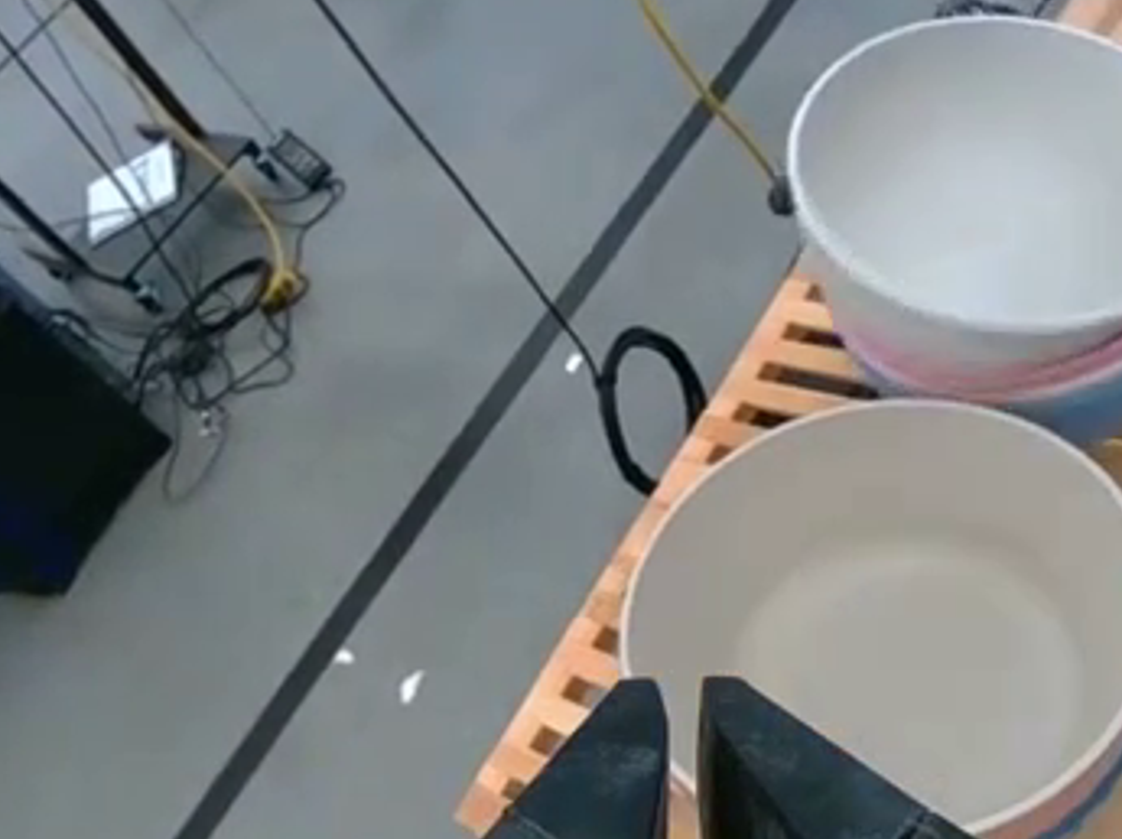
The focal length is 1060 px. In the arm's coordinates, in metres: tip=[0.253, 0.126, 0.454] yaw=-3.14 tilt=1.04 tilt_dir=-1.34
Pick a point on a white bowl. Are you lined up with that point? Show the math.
White bowl: at (1006, 164)
Spot straight below the gripper: below the image
Error right in the image ≈ 0.085 m
Error up in the image ≈ 0.309 m
Image right, in the arm's axes = (cos(yaw), sin(yaw)) = (cos(-3.14), sin(-3.14)) = (-1.000, -0.002)
Image up, in the arm's axes = (-sin(yaw), cos(yaw)) = (0.002, -1.000)
Move = error right · image right + error up · image up = 0.085 · (-1.000, -0.002) + 0.309 · (0.002, -1.000) = (-0.084, -0.309) m
Goal = tip + move = (0.253, 0.126) + (-0.084, -0.309) = (0.169, -0.183) m
Length of the move = √((-0.084)² + (-0.309)²) = 0.320 m
Lined up (within 0.02 m)? 0.320 ≥ 0.02, so no
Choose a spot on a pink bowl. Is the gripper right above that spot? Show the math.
Pink bowl: at (912, 375)
Spot straight below the gripper: below the image
Error right in the image ≈ 0.033 m
Error up in the image ≈ 0.226 m
Image right, in the arm's axes = (cos(yaw), sin(yaw)) = (cos(-3.14), sin(-3.14)) = (-1.000, -0.002)
Image up, in the arm's axes = (-sin(yaw), cos(yaw)) = (0.002, -1.000)
Move = error right · image right + error up · image up = 0.033 · (-1.000, -0.002) + 0.226 · (0.002, -1.000) = (-0.033, -0.226) m
Goal = tip + move = (0.253, 0.126) + (-0.033, -0.226) = (0.220, -0.100) m
Length of the move = √((-0.033)² + (-0.226)²) = 0.228 m
Lined up (within 0.02 m)? 0.228 ≥ 0.02, so no
